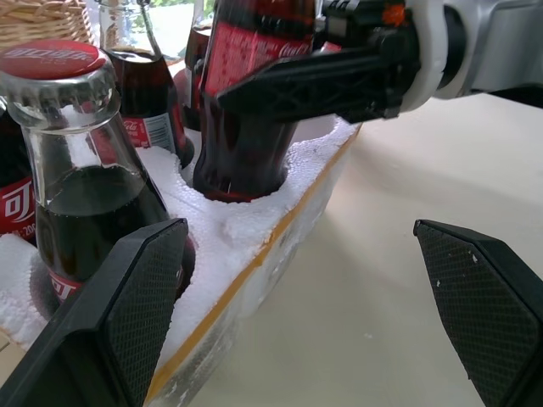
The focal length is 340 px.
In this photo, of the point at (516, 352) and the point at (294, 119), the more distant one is the point at (294, 119).
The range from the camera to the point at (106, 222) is 4.4 in.
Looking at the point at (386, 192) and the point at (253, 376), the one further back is the point at (386, 192).
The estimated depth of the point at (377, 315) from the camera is 9.0 in.
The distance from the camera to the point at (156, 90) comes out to 7.1 in.
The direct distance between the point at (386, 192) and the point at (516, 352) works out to 11.1 in.
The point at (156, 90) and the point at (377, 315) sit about 7.9 in from each other.
